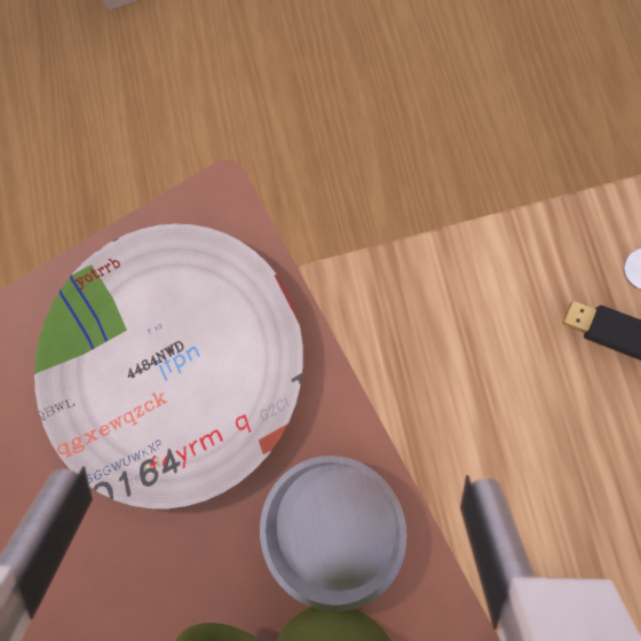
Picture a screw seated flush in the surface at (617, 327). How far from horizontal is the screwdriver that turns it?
90 deg
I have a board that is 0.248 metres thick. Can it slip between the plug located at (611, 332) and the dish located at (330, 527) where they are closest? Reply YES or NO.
NO
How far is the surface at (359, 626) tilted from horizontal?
90 deg
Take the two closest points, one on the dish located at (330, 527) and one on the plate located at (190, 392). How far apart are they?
0.013 metres
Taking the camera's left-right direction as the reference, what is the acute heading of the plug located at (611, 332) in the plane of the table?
25 deg
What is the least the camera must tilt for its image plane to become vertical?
77 deg
